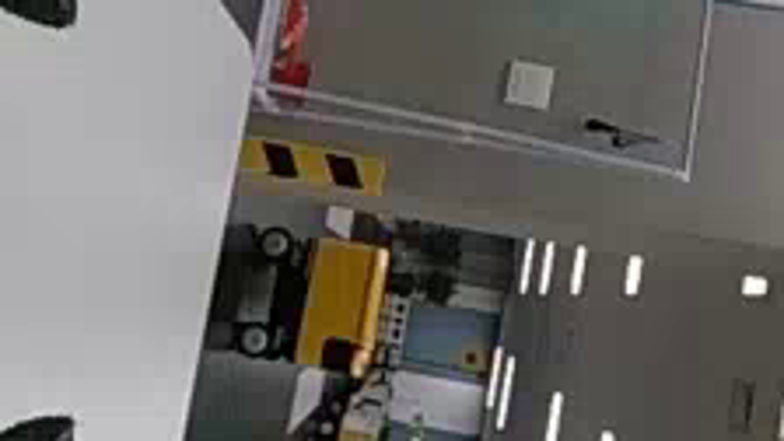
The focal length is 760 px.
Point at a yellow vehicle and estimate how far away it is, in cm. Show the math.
Pixel: (320, 334)
Edges: (301, 361), (326, 238)
Apparent size = √((326 − 301)² + (361 − 238)²) = 126 px
Actual size ≈ 69.2 cm
Distance from the camera = focal length × actual size ÷ apparent size = 760 × 69.2 ÷ 126 = 417.4 cm
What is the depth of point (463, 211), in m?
2.373
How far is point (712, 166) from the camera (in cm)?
211.6
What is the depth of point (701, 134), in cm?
212.9
